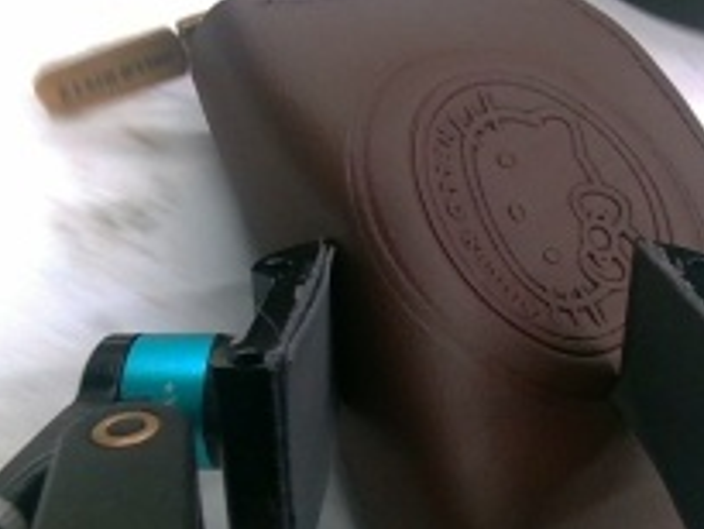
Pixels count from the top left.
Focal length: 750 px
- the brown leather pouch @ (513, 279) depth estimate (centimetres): 10
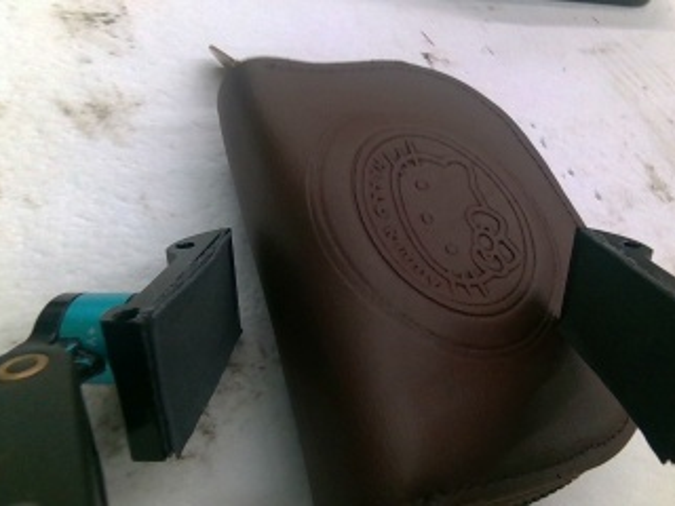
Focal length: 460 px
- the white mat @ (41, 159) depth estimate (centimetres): 11
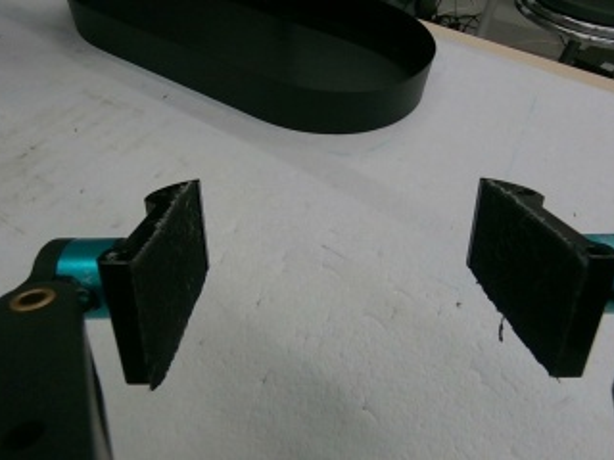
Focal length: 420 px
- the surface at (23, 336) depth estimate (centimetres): 6
